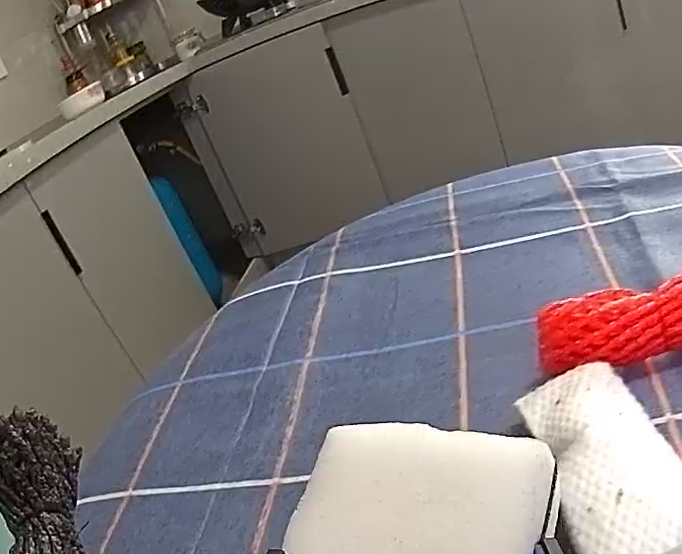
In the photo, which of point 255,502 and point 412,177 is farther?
point 412,177

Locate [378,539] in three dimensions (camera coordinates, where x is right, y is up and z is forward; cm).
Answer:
(0.7, -5.2, 11.3)

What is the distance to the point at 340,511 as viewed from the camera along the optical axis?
0.120m

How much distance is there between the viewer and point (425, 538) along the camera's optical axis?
4.31 inches

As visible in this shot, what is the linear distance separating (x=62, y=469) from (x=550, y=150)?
5.687 feet

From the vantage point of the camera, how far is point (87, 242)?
120.4 cm

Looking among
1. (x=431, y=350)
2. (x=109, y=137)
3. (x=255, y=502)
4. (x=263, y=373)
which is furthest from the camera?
(x=109, y=137)

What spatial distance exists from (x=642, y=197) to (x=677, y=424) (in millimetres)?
217

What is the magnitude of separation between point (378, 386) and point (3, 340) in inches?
34.01

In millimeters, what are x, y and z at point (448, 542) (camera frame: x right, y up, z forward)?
(20, -51, 107)

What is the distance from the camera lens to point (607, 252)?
0.349 m

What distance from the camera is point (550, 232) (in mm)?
389

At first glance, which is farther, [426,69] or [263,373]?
[426,69]

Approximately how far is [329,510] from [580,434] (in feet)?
0.407

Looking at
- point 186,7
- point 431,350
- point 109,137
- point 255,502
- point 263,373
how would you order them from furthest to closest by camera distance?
1. point 186,7
2. point 109,137
3. point 263,373
4. point 431,350
5. point 255,502

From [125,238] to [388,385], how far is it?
115.6 cm

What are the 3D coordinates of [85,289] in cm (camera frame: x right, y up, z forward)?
(-52.0, -0.6, 116.6)

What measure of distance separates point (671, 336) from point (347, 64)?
1.585 metres

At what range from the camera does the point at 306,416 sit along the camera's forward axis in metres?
0.311

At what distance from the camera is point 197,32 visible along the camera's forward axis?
188.5 cm

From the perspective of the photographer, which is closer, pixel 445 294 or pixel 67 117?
pixel 445 294

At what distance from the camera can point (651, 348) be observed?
0.796 ft

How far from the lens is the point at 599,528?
170 millimetres
